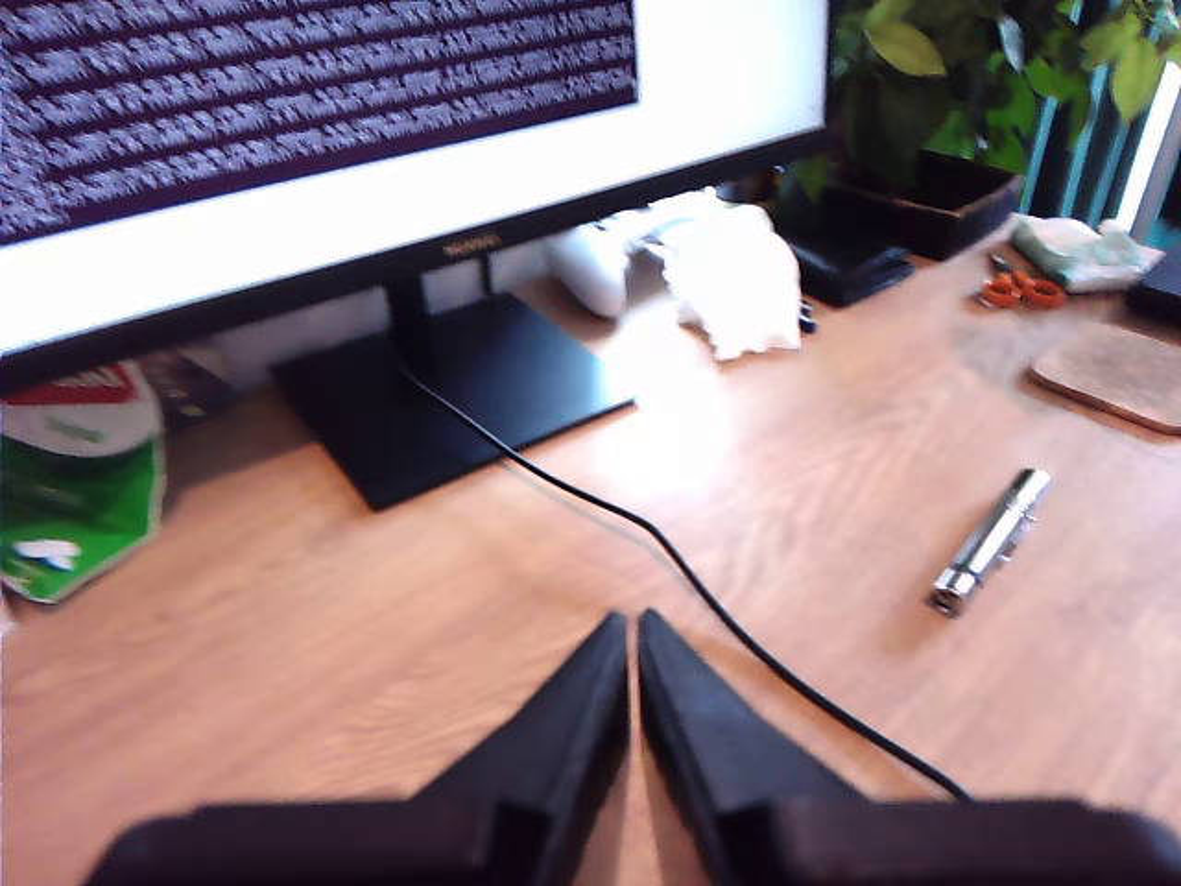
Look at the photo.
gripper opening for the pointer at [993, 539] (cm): 2.3
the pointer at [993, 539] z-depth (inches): 15.6
